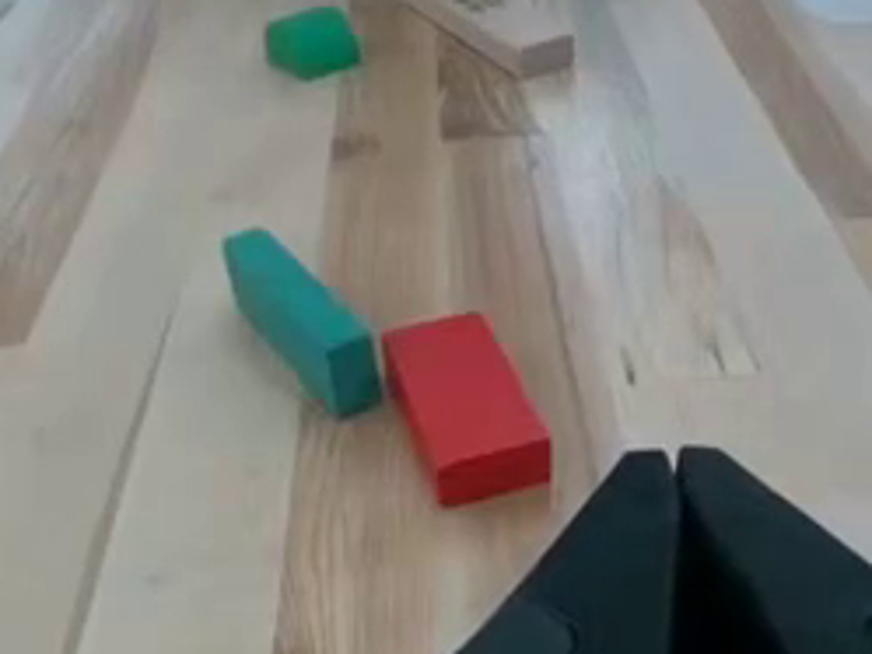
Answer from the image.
[request] check: width of the red block @ (453, 382) < 10 millimeters?
[reply] No
